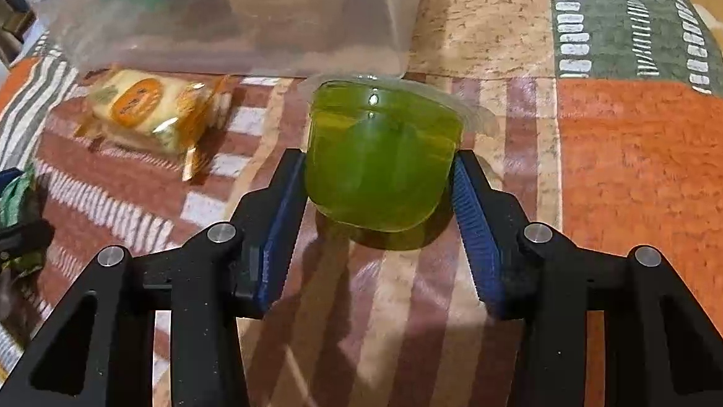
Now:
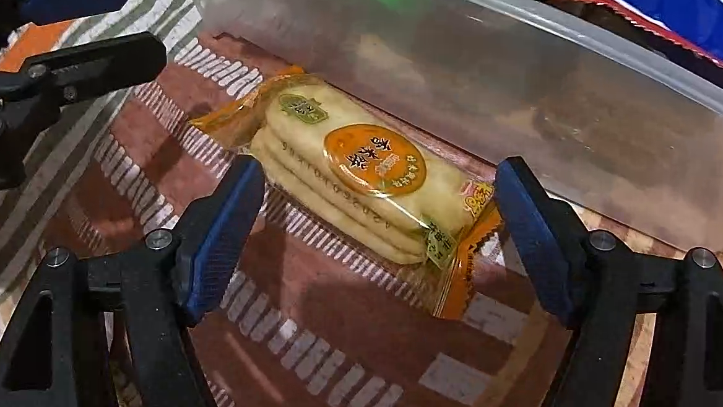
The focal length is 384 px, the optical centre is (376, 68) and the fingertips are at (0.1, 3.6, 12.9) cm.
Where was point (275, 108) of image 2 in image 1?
[95, 101]
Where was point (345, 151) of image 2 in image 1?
[120, 107]
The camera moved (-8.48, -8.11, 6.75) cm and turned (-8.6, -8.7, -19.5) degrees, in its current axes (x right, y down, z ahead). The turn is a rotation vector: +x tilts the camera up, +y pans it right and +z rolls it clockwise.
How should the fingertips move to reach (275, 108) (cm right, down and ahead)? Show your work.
In image 1: (95, 101)
Lens distortion: too large to triangulate
Estimated depth ~ 12.5 cm
Right of the camera = (x - centre x) * depth / focal length = (275 - 376) * 12.5 / 384 = -3.3 cm
Down from the camera = (y - centre y) * depth / focal length = (108 - 68) * 12.5 / 384 = 1.3 cm
From the fingertips = (right, down, depth) - fingertips = (-3.3, 1.3, 12.5) - (0.1, 3.6, 12.9) = (-3.4, -2.3, -0.4) cm
Between the fingers? no
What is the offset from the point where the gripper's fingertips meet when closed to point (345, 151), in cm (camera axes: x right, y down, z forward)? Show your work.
In image 1: (120, 107)
Lens distortion: too large to triangulate
Estimated depth ~ 11.2 cm
Right of the camera = (x - centre x) * depth / focal length = (345 - 376) * 11.2 / 384 = -0.9 cm
Down from the camera = (y - centre y) * depth / focal length = (151 - 68) * 11.2 / 384 = 2.4 cm
From the fingertips = (right, down, depth) - fingertips = (-0.9, 2.4, 11.2) - (0.1, 3.6, 12.9) = (-1.0, -1.2, -1.7) cm
Between the fingers? maybe
